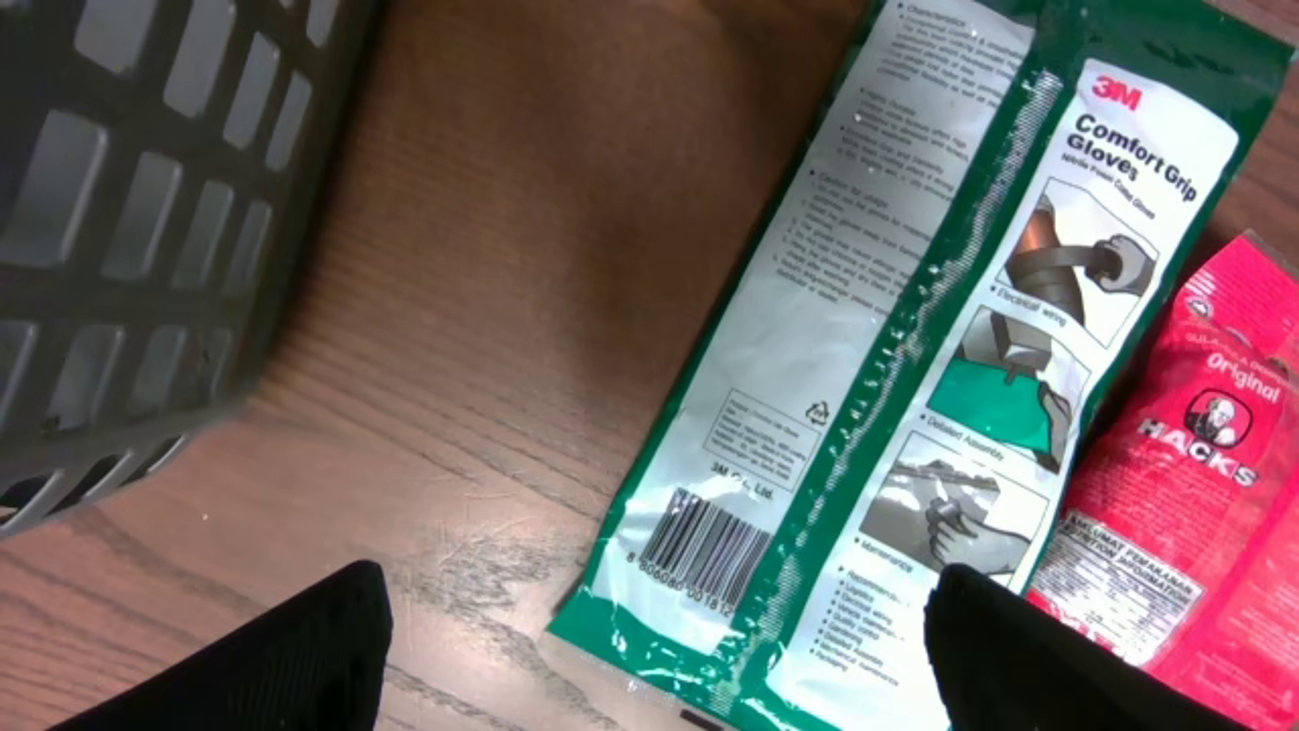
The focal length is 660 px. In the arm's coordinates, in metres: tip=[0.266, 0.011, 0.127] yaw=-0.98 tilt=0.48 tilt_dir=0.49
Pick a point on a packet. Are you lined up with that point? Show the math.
Packet: pixel (796, 510)
Where the gripper would land: (629, 474)
Offset right in the image ≈ 0.055 m
Offset up in the image ≈ -0.011 m
Image right, in the arm's axes = (cos(yaw), sin(yaw)) = (cos(-0.98), sin(-0.98)) = (0.557, -0.830)
Image up, in the arm's axes = (-sin(yaw), cos(yaw)) = (0.830, 0.557)
Move = offset right * image right + offset up * image up = 0.055 * (0.557, -0.830) + (-0.011) * (0.830, 0.557) = (0.022, -0.052) m
New position = tip + move = (0.266, 0.011) + (0.022, -0.052) = (0.288, -0.041) m
Distance to move = sqrt(0.022^2 + (-0.052)^2) = 0.056 m
Lined up (within 0.02 m)? 0.056 >= 0.02, so no
